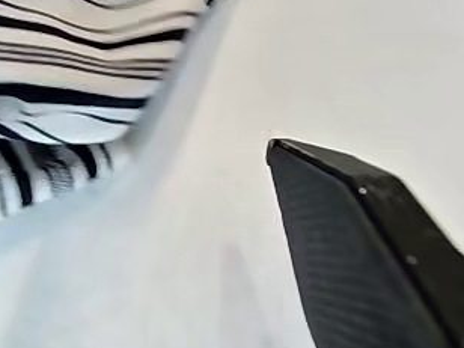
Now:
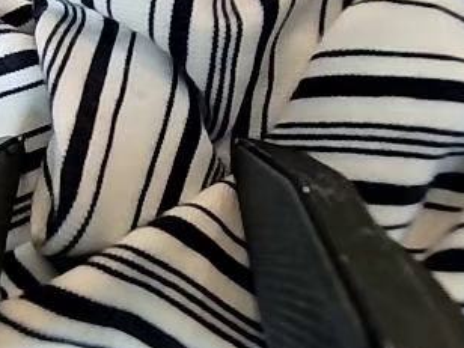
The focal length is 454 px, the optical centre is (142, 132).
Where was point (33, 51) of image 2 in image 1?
moved
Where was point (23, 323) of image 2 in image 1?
moved
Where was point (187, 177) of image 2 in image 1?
moved
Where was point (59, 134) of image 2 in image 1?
moved
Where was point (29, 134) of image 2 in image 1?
moved
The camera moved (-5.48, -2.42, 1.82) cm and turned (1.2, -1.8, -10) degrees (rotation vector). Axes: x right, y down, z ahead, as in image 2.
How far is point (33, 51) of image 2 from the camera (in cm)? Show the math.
Match in image 1: it moved, so can't triangulate
Estimated depth: about 10.2 cm
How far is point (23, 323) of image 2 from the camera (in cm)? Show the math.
Match in image 1: it moved, so can't triangulate
Estimated depth: about 8.2 cm
